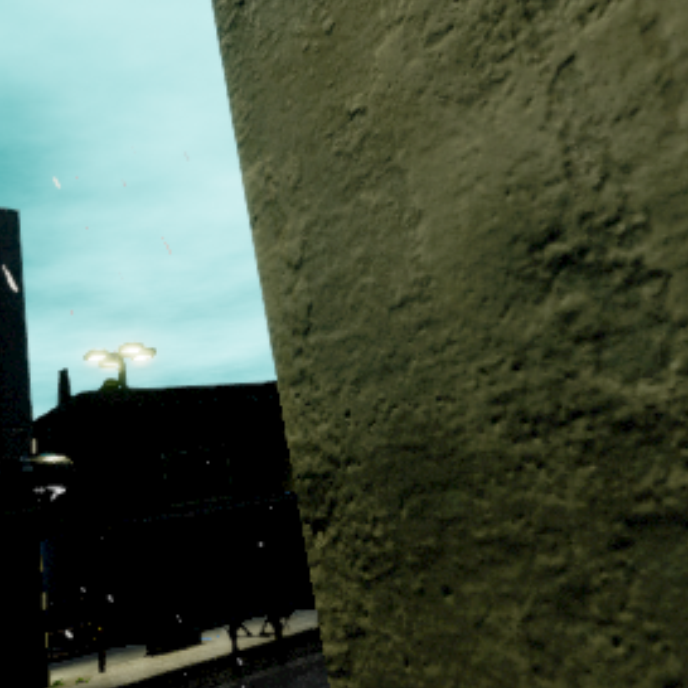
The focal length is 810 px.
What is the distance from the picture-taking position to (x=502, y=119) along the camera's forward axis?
733 mm

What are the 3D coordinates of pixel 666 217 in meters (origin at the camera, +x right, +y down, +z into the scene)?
(0.25, -0.10, 0.62)

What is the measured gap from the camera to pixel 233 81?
1.08m

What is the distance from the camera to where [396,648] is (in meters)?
0.86

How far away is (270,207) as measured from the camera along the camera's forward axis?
1013 millimetres

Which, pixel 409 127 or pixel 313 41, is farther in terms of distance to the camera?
pixel 313 41

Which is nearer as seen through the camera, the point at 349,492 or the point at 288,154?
the point at 349,492

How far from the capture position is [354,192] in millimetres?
892

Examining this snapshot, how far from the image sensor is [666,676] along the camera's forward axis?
2.11 ft

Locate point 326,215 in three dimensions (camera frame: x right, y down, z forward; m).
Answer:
(-0.02, -0.15, 0.93)

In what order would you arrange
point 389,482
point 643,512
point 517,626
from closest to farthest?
point 643,512 < point 517,626 < point 389,482

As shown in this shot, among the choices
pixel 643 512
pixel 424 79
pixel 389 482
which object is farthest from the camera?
pixel 389 482

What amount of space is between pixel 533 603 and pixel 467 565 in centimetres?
7

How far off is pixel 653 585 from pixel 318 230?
504 millimetres

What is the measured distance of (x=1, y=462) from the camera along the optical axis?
78.0 ft

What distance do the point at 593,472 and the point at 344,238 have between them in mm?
377

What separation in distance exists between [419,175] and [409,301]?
0.13 m

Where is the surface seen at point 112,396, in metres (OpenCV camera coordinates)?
(-10.87, 2.24, 38.22)

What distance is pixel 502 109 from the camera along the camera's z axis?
2.40ft

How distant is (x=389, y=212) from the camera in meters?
0.85

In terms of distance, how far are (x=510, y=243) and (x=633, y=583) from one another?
292 millimetres

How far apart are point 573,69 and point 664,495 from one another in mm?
352

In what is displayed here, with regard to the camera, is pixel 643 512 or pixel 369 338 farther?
pixel 369 338
